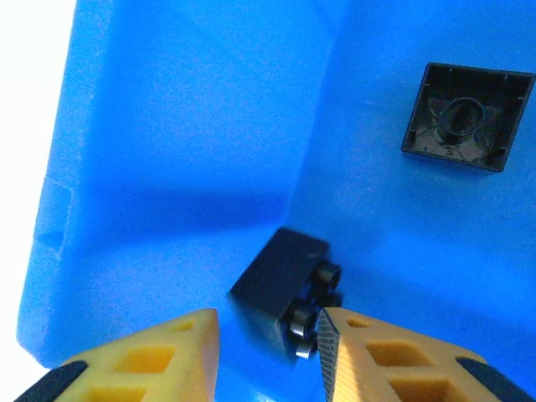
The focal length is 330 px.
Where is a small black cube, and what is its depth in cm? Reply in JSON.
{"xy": [467, 110], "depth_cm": 11.2}
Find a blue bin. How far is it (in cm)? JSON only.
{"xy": [219, 123], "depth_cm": 9.5}
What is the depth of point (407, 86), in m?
0.138
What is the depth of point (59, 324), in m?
0.069
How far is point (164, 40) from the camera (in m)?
0.070
